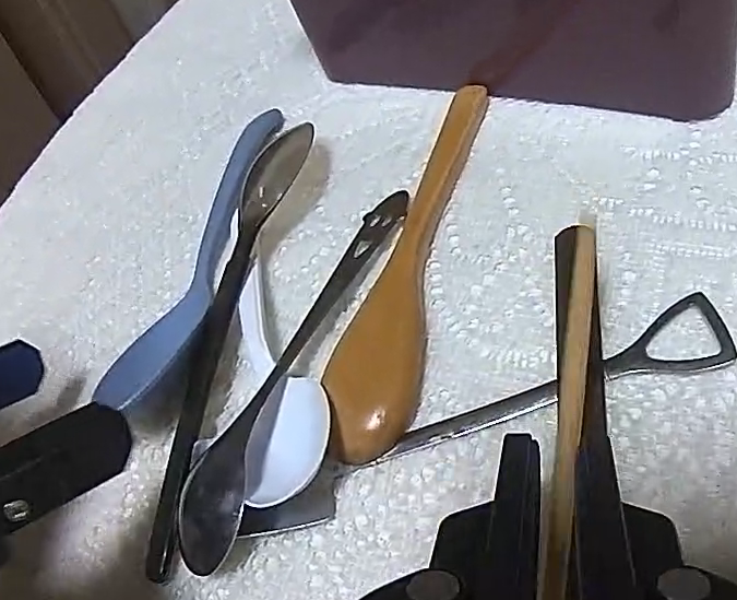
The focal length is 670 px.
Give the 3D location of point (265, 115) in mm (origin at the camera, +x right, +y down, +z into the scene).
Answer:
(-47, -78, 284)

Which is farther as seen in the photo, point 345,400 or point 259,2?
point 259,2

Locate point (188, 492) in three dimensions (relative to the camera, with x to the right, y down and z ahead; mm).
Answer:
(-52, 52, 178)

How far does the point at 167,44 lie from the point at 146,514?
29.7 cm

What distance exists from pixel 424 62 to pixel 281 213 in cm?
8.0

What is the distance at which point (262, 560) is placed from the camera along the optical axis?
0.563 feet

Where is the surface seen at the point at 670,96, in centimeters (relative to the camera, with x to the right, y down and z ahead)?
(9.9, -6.9, 20.1)

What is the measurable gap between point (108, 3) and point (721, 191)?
643 mm

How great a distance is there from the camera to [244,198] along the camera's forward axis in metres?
0.244

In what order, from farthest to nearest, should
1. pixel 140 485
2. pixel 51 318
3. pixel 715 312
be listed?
pixel 51 318 > pixel 140 485 > pixel 715 312

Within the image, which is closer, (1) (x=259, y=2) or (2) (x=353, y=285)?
(2) (x=353, y=285)

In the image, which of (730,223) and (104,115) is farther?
(104,115)

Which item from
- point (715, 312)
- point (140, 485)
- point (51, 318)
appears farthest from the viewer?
point (51, 318)

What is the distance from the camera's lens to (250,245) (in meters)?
0.230

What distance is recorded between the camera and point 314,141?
0.267m

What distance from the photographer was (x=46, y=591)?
191 millimetres

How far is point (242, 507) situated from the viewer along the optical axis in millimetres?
170

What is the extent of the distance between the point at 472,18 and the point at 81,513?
21.4cm

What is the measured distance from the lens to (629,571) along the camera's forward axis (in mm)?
76

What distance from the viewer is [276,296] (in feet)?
0.738

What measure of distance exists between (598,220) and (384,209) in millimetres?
72

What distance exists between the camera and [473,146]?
0.764 feet

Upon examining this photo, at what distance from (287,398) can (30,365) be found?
99mm
